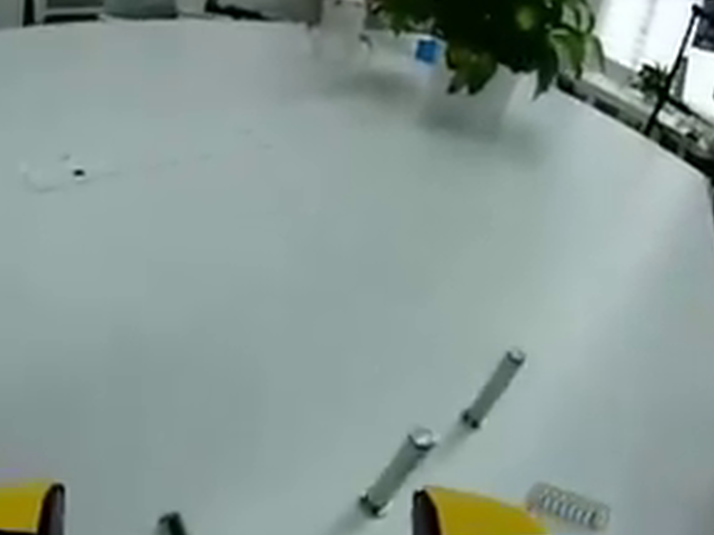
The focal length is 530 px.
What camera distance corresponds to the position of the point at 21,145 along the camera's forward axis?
0.414 m

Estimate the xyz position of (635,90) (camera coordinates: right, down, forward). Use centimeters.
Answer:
(233.5, -136.9, 369.4)

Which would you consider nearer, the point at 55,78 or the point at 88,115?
the point at 88,115

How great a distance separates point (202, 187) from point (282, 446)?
0.880 ft

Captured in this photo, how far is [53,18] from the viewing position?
2220 millimetres

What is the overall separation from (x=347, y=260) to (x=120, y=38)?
0.695m

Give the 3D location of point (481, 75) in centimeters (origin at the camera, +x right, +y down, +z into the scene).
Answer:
(20.4, -29.2, 77.1)

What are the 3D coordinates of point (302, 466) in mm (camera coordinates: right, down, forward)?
(-24, 99, 249)

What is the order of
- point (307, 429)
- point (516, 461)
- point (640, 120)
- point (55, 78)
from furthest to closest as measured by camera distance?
point (640, 120), point (55, 78), point (516, 461), point (307, 429)

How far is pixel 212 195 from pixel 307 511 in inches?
11.53

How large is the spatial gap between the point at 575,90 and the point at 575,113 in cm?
203.7

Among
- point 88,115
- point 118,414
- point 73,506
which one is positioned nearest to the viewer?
point 73,506

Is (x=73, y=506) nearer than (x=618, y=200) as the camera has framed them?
Yes

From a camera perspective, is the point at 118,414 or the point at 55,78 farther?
the point at 55,78

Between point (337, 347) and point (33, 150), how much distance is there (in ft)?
1.111

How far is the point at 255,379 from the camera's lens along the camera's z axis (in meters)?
0.287

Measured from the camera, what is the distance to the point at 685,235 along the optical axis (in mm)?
826

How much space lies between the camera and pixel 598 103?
3162 millimetres

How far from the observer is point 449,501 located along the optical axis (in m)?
0.103

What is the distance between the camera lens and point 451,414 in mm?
312

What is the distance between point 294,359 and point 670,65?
18.347ft

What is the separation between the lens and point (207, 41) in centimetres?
92.5

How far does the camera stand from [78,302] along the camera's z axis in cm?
28.7
